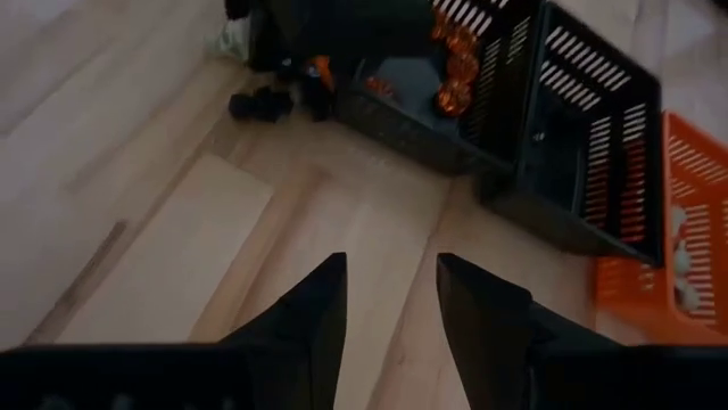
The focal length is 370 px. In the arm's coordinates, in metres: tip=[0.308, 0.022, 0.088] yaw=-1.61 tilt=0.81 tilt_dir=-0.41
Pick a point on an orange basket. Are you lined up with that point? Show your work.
Orange basket: pixel (635, 292)
Spot straight below the gripper: (321, 310)
Offset right in the image ≈ 0.193 m
Offset up in the image ≈ 0.015 m
Image right, in the arm's axes = (cos(yaw), sin(yaw)) = (cos(-1.61), sin(-1.61)) = (-0.039, -0.999)
Image up, in the arm's axes = (-sin(yaw), cos(yaw)) = (0.999, -0.039)
Move = offset right × image right + offset up × image up = 0.193 × (-0.039, -0.999) + 0.015 × (0.999, -0.039) = (0.007, -0.193) m
Goal = tip + move = (0.308, 0.022) + (0.007, -0.193) = (0.315, -0.171) m
Length of the move = √(0.007² + (-0.193)²) = 0.193 m
Lined up (within 0.02 m)? 0.193 ≥ 0.02, so no
